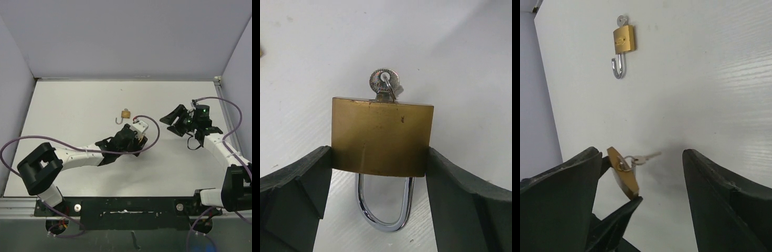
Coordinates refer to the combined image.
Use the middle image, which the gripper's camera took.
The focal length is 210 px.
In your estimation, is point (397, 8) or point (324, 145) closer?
point (324, 145)

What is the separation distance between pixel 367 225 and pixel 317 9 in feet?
0.861

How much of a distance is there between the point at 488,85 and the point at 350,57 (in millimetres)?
162

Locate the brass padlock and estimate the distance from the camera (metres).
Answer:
(382, 137), 0.131 metres

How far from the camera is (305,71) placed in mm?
243

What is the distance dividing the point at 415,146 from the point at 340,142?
0.050m

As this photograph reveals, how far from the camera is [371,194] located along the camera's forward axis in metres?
0.220

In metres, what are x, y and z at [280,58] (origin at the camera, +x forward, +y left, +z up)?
(0.247, 0.127, 0.082)

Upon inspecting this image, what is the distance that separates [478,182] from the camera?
0.084 m

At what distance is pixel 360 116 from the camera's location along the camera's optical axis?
0.131 metres

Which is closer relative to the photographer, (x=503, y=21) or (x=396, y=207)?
(x=396, y=207)

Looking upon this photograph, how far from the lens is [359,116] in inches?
5.18

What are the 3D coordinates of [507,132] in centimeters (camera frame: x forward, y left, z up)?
(22.5, -13.3, -0.7)

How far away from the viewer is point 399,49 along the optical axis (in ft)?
0.798

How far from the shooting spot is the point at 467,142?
22.5 centimetres

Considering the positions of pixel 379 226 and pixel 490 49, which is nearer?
pixel 379 226

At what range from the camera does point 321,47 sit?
247mm

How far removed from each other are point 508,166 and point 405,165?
148 mm
